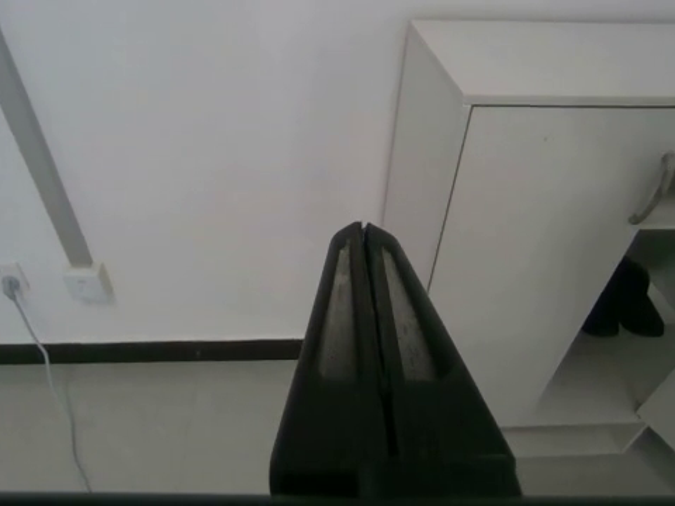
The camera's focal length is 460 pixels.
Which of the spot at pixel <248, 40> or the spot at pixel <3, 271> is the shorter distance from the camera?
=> The spot at pixel <248, 40>.
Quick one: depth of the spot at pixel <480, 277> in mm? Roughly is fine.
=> Approx. 511 millimeters.
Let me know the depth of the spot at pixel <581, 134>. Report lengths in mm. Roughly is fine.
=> Approx. 408 millimeters.
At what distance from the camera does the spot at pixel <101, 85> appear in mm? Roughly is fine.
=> Approx. 576 millimeters.
